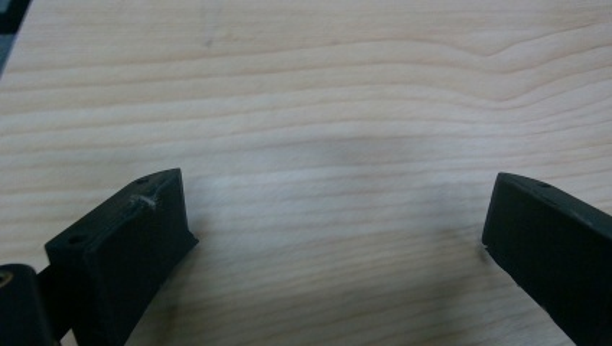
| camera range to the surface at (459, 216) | 103 mm |
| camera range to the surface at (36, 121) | 115 mm |
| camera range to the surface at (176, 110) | 119 mm |
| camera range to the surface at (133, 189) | 73 mm |
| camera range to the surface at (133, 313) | 64 mm |
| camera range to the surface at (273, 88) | 125 mm |
